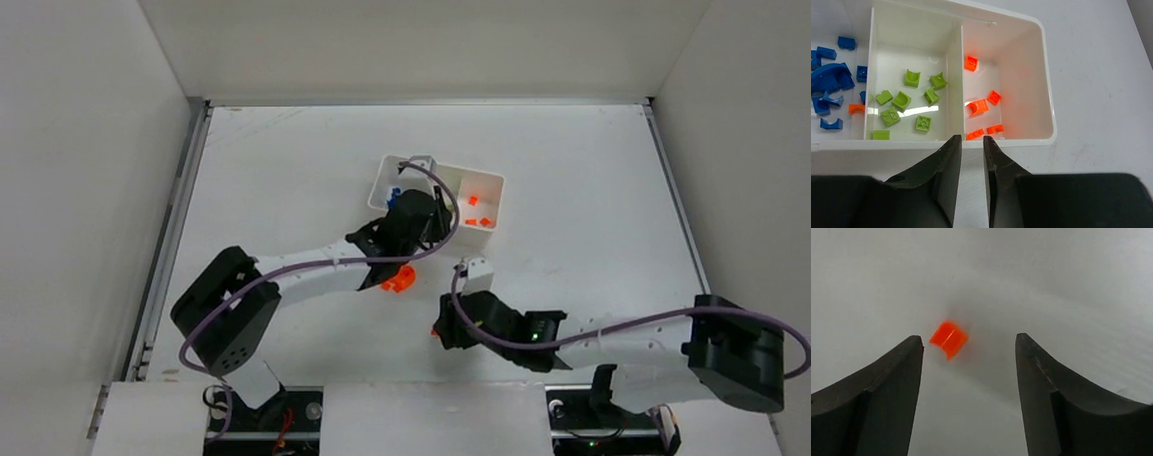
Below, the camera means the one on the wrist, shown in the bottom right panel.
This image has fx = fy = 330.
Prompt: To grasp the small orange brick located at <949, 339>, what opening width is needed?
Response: 0.018 m, roughly.

